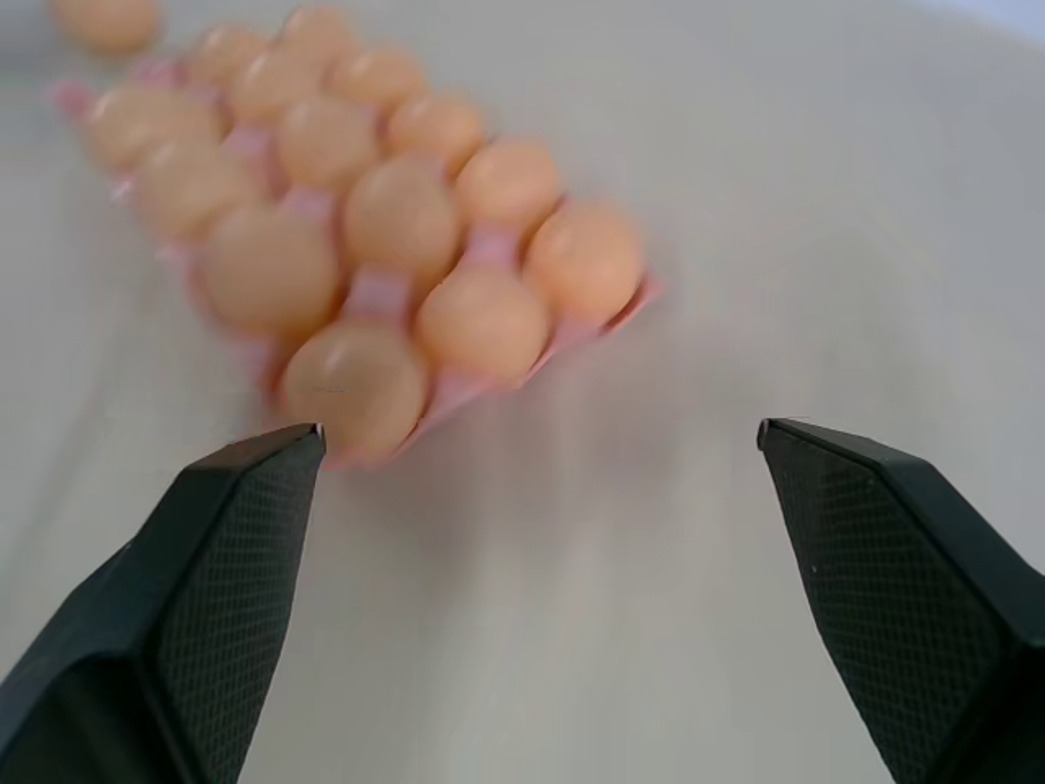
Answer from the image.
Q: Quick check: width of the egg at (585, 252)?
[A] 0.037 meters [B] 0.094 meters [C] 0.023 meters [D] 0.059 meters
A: A
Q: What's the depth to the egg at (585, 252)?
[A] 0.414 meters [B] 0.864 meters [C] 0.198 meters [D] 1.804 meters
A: C
